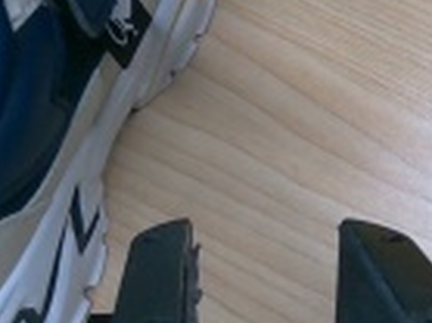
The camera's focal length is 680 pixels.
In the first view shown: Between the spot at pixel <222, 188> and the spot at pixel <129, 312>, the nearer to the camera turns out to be the spot at pixel <129, 312>.
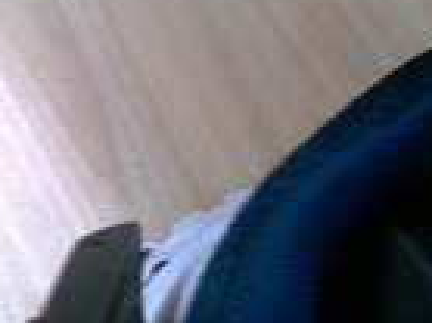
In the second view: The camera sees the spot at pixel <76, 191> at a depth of 17 centimeters.
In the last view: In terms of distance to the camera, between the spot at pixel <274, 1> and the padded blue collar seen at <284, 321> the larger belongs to the spot at pixel <274, 1>.
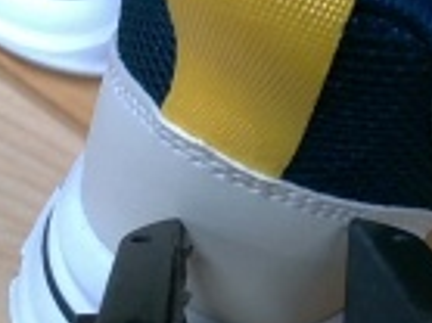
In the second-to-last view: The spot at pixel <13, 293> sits 16 centimeters from the camera.
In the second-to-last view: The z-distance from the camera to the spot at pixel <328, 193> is 8 centimeters.
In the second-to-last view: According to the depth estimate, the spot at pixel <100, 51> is 17 centimeters from the camera.
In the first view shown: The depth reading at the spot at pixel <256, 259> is 20 centimeters.
